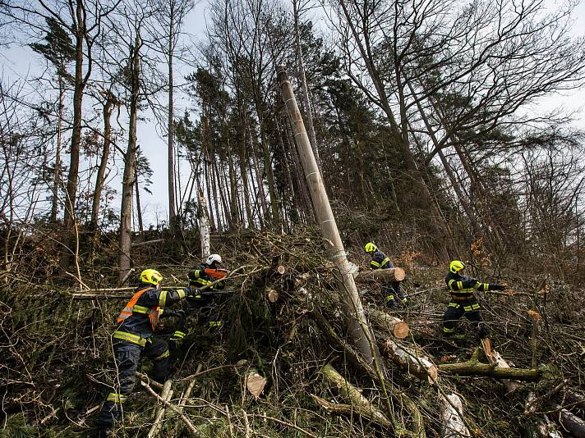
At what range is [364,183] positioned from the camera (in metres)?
14.2

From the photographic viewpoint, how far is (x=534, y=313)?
3646 mm

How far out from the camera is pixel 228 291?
14.0 feet

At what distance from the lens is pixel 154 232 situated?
483 inches

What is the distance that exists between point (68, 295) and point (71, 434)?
1.78m

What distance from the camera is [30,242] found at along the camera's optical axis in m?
4.66

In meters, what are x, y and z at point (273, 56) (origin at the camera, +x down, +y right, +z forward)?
(-6.45, -0.76, 11.41)

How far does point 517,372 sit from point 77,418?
5284 millimetres

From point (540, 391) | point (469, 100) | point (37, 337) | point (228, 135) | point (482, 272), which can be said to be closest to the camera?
point (540, 391)

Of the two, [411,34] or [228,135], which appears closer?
[411,34]

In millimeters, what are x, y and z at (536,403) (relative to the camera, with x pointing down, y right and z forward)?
(1953, 2578, 3016)

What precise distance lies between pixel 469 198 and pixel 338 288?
28.1 ft

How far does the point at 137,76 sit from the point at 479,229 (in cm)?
1087

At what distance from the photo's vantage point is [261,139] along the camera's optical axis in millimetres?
12254

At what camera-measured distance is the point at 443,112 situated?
12876 millimetres

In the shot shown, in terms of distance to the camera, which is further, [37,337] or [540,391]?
[37,337]

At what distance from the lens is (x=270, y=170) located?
11.9 meters

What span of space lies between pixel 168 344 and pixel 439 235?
889 centimetres

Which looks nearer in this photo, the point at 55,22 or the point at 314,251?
the point at 314,251

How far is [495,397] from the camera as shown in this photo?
3.38 m

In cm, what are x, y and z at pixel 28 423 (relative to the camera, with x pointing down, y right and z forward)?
(249, -320, 353)

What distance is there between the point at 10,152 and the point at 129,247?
3.43m

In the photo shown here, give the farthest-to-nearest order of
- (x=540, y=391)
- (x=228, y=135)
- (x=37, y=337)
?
(x=228, y=135) → (x=37, y=337) → (x=540, y=391)
